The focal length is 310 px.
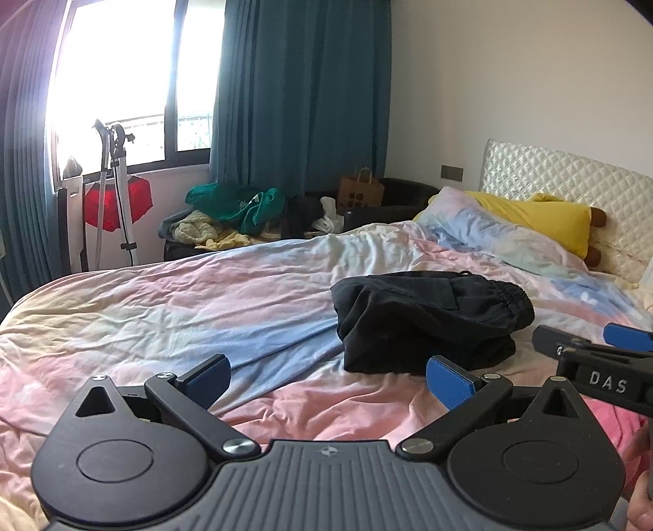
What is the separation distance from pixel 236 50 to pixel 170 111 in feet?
2.019

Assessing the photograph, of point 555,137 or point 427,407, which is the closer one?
point 427,407

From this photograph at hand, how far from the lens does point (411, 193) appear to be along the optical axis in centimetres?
190.7

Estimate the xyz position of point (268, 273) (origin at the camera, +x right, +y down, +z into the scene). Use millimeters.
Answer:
(-154, -21, 777)

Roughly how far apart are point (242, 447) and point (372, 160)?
2403mm

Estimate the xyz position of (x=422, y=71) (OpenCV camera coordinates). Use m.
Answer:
(0.647, -1.457, 1.683)

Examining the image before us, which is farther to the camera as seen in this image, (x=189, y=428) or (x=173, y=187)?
(x=173, y=187)

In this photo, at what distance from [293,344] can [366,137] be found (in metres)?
2.026

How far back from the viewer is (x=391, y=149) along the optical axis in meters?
2.177

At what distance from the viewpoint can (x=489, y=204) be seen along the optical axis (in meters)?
1.156

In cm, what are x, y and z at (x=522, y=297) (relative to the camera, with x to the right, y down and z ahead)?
(33.8, 2.7, 45.8)

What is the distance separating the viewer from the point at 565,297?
634 mm

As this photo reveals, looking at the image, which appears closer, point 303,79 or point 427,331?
point 427,331

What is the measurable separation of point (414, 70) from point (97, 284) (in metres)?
2.240

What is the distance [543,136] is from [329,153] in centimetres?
142.0

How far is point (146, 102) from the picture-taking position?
5.125ft

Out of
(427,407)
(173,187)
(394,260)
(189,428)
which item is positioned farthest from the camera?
(173,187)

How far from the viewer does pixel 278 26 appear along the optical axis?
4.993 feet

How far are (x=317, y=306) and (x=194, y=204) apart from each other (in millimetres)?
1367

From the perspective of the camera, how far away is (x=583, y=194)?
0.901 meters

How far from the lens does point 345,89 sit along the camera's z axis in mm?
1893

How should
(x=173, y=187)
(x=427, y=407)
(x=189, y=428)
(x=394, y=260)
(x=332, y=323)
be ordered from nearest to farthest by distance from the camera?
(x=189, y=428) → (x=427, y=407) → (x=332, y=323) → (x=394, y=260) → (x=173, y=187)

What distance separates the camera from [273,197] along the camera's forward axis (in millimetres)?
1581
